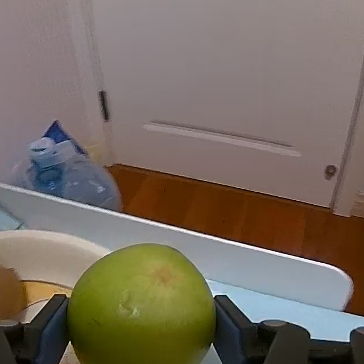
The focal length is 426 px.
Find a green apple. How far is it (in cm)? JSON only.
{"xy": [142, 314], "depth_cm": 11.2}
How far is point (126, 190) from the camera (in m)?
1.440
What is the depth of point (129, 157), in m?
1.488
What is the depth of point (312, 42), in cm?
93.9
